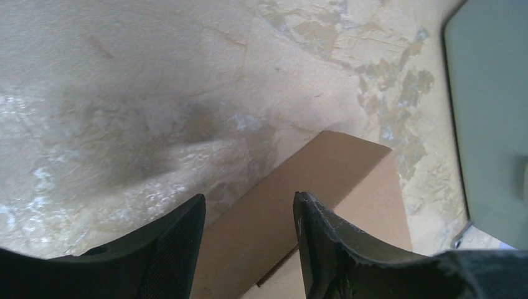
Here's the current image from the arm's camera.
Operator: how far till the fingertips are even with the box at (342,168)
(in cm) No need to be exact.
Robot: 3 centimeters.
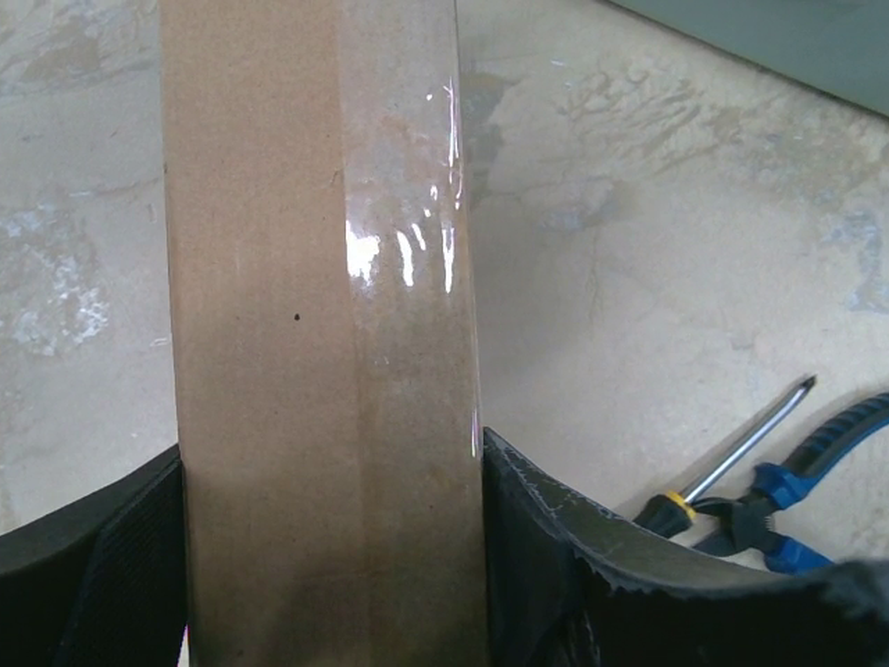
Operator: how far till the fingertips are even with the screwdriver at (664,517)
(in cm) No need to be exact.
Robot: 5 centimeters.
